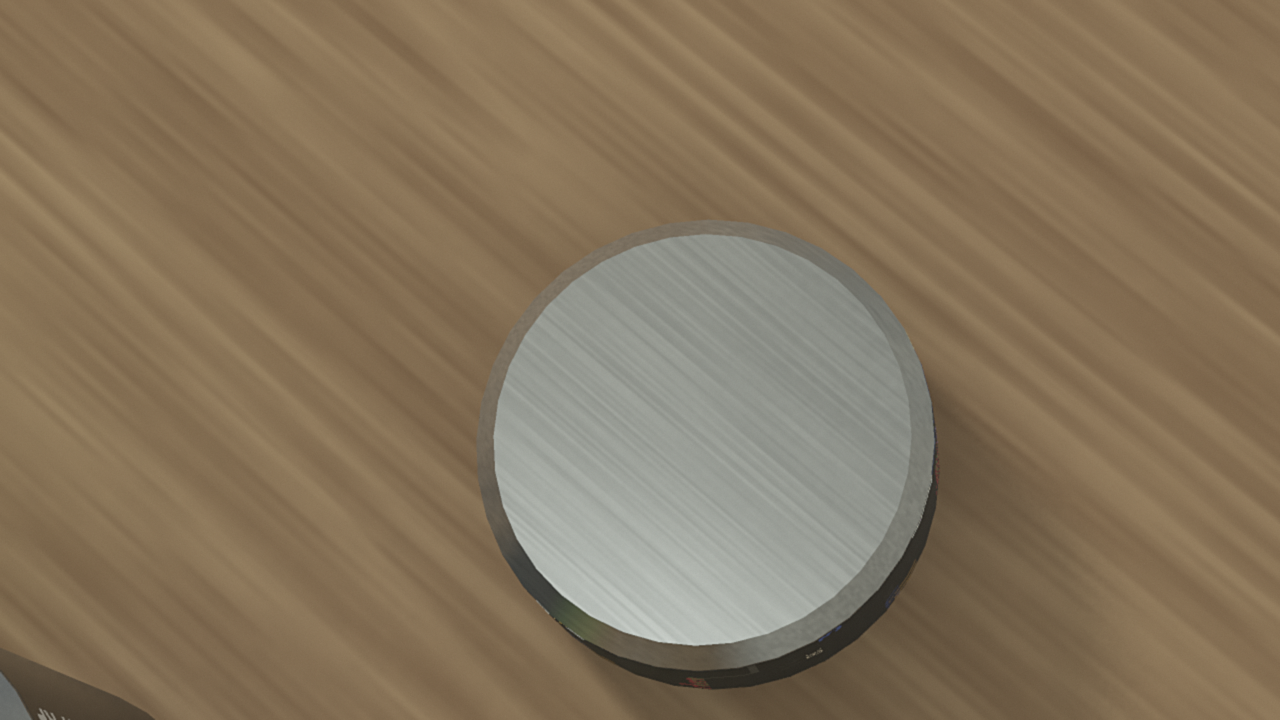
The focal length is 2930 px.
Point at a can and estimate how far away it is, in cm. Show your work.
Pixel: (709, 454)
Endpoints: (546, 287), (878, 618)
Span in pixels = √((878 − 546)² + (618 − 287)²) = 469 px
True span ≈ 8.7 cm
Depth = focal length × true span / span in pixels = 2930 × 8.7 / 469 = 54.4 cm
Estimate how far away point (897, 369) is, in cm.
53.4
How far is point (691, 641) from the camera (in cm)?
52.7
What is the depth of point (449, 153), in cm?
59.3
